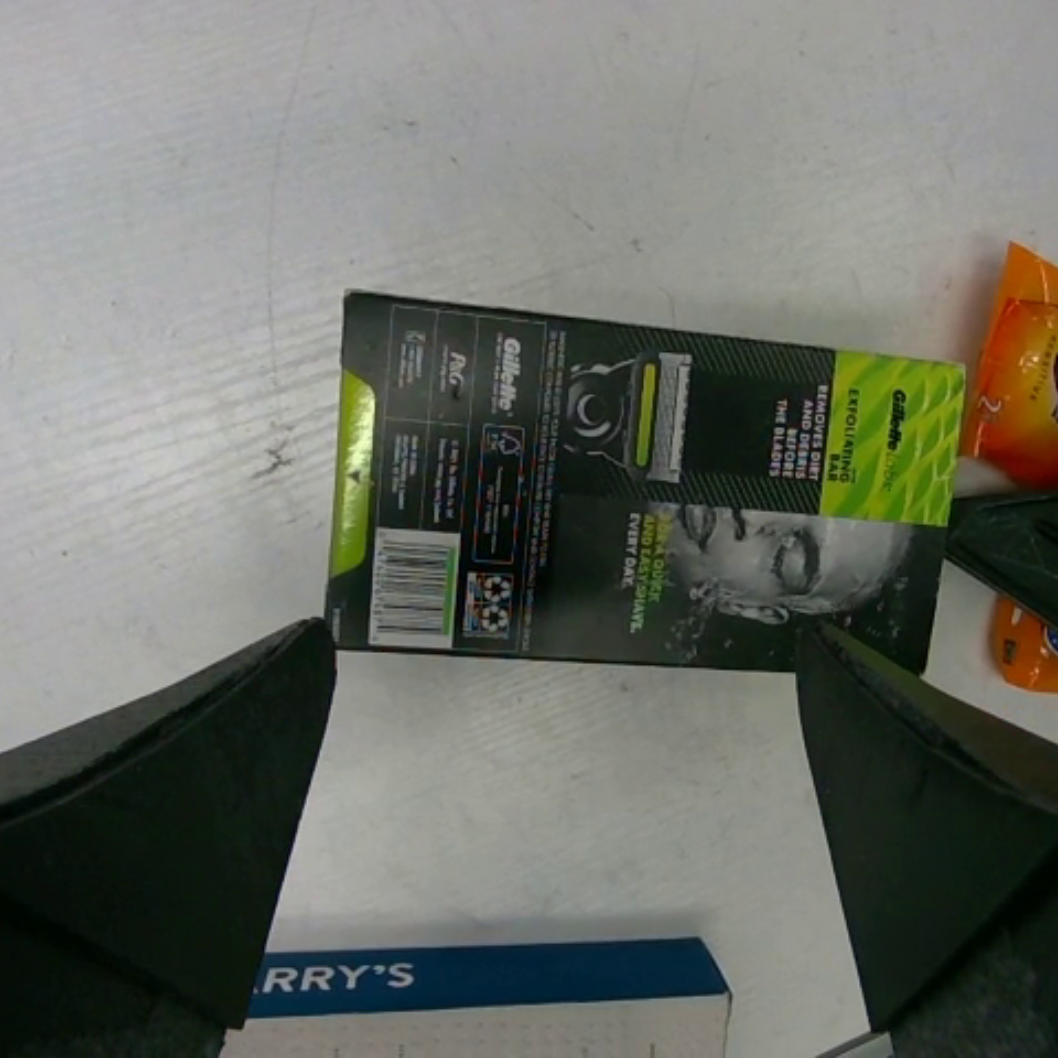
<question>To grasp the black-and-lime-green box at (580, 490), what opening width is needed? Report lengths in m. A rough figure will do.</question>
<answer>0.09</answer>
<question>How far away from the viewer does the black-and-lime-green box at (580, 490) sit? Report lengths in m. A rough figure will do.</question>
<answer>0.24</answer>
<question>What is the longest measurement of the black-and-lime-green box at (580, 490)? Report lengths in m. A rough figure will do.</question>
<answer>0.18</answer>
